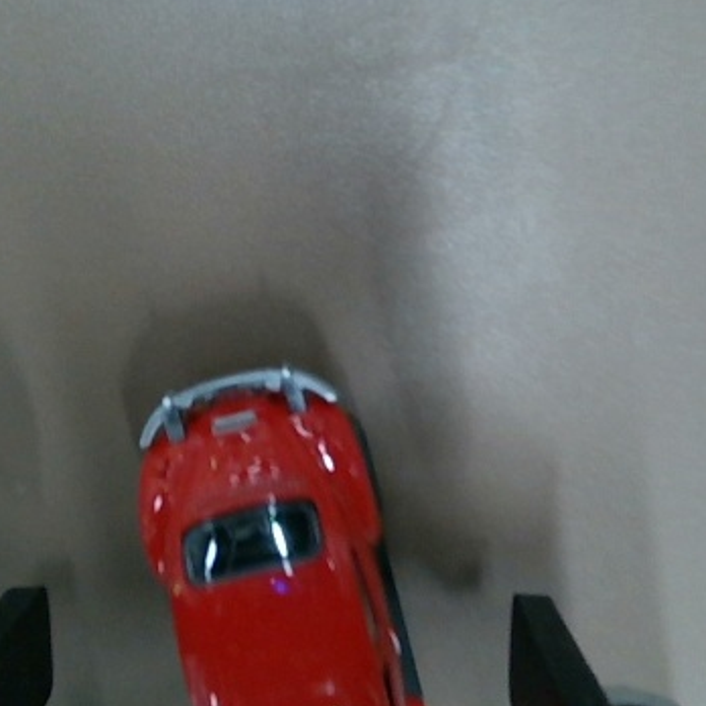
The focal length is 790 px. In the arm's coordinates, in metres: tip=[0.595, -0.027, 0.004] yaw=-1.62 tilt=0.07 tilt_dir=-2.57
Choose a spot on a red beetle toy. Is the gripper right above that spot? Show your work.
Red beetle toy: at (287, 619)
Spot straight below the gripper: (288, 613)
Error right in the image ~ 0.001 m
Error up in the image ~ 0.017 m
Image right, in the arm's axes = (cos(yaw), sin(yaw)) = (cos(-1.62), sin(-1.62)) = (-0.049, -0.999)
Image up, in the arm's axes = (-sin(yaw), cos(yaw)) = (0.999, -0.049)
Move = error right * image right + error up * image up = 0.001 * (-0.049, -0.999) + 0.017 * (0.999, -0.049) = (0.017, -0.002) m
Goal = tip + move = (0.595, -0.027) + (0.017, -0.002) = (0.612, -0.029) m
Length of the move = sqrt(0.017**2 + (-0.002)**2) = 0.017 m
Lined up (within 0.02 m)? 0.017 < 0.02, so yes
